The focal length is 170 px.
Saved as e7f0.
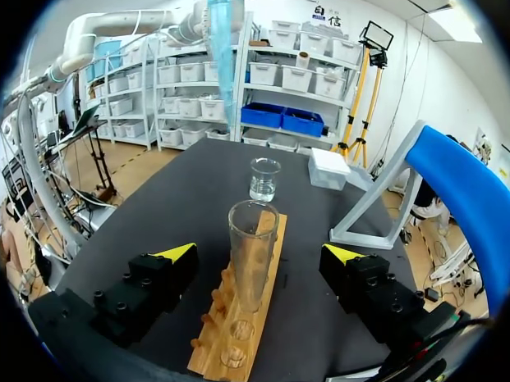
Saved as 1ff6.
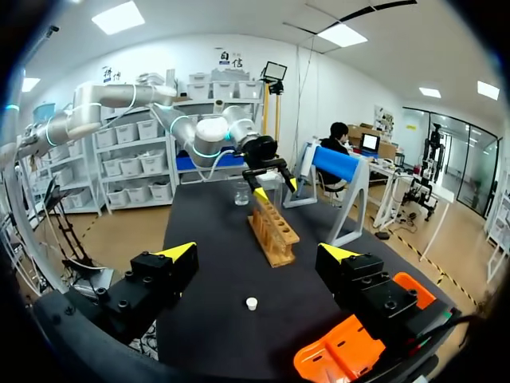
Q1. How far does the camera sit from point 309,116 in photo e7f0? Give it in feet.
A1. 6.3

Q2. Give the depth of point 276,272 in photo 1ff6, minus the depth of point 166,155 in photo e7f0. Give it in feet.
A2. -5.7

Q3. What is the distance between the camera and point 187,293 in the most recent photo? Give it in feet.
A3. 1.0

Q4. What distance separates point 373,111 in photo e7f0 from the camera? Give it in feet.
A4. 5.6

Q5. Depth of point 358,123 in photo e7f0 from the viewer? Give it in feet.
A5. 6.0

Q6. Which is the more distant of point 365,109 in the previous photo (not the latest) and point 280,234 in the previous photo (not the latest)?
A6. point 365,109 in the previous photo (not the latest)

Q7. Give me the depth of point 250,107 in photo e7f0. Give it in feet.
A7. 6.1

